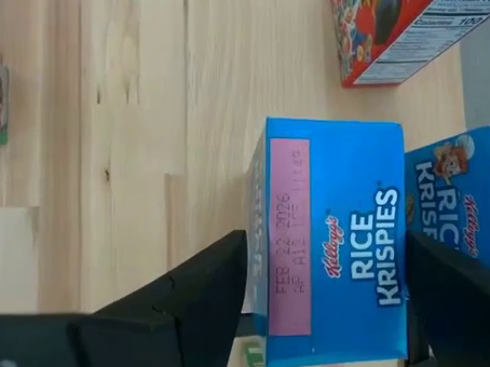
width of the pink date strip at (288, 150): 1.1 centimetres
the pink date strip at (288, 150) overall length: 5.4 centimetres
